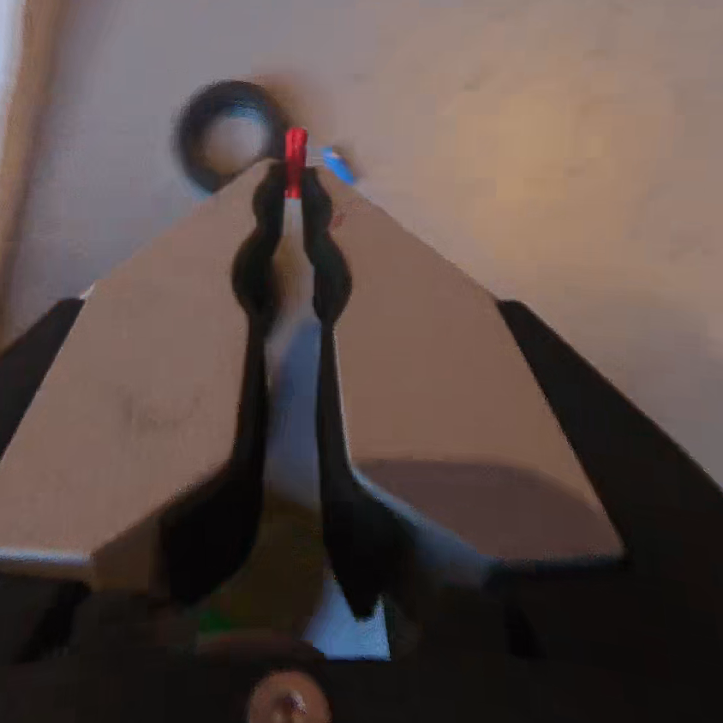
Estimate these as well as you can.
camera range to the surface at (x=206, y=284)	9.6 centimetres
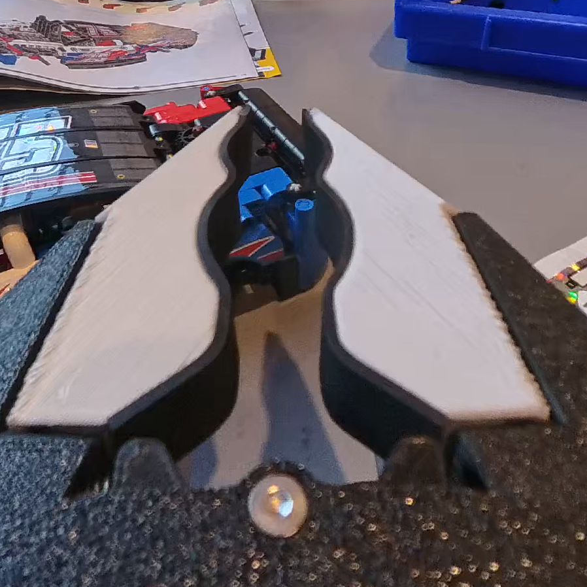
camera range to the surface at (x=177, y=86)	36.4 centimetres
